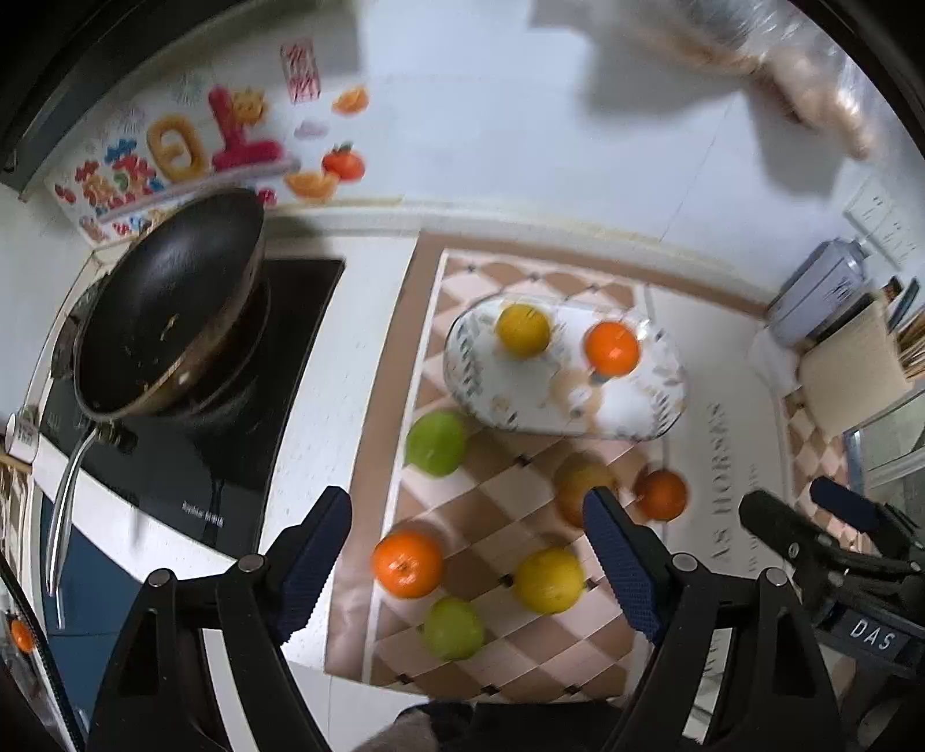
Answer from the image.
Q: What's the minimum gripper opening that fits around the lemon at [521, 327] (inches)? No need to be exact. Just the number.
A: 2
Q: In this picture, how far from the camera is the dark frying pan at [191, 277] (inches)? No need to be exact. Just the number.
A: 14
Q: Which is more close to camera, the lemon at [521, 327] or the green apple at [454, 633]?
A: green apple
